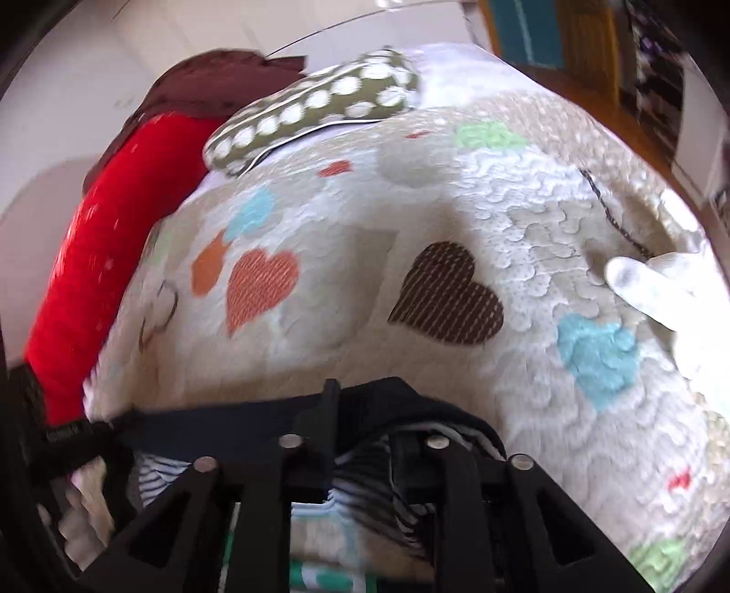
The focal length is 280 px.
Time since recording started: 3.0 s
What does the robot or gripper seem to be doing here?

It seems to be handling a dark and striped piece of fabric, perhaps clothing, on a bed.

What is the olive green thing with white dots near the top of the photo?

It looks like a pillow or cushion.

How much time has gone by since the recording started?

3.0 seconds have gone by since the recording started.

What's the depth to the quilt at (456, 182)? Round it.

22 centimetres

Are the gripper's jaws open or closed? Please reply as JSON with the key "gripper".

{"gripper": "open"}

In three-dimensional space, how far apart are the spot at pixel (253, 277) and the spot at pixel (488, 304)? Round it.

21 centimetres

